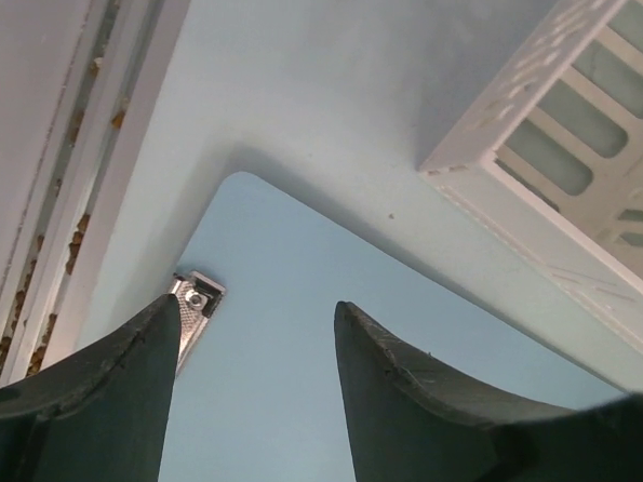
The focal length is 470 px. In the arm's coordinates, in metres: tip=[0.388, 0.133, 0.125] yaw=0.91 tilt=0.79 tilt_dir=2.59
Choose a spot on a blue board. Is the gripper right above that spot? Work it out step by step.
Blue board: pixel (257, 456)
Spot straight below the gripper: (276, 270)
Offset right in the image ~ -0.011 m
Offset up in the image ~ -0.113 m
Image right, in the arm's axes = (cos(yaw), sin(yaw)) = (cos(0.91), sin(0.91)) = (0.614, 0.790)
Image up, in the arm's axes = (-sin(yaw), cos(yaw)) = (-0.790, 0.614)
Move = offset right * image right + offset up * image up = -0.011 * (0.614, 0.790) + (-0.113) * (-0.790, 0.614) = (0.083, -0.078) m
Target = tip + move = (0.388, 0.133) + (0.083, -0.078) = (0.471, 0.055) m
Distance to move = sqrt(0.083**2 + (-0.078)**2) = 0.114 m
Lined up (within 0.02 m)? 0.114 >= 0.02, so no
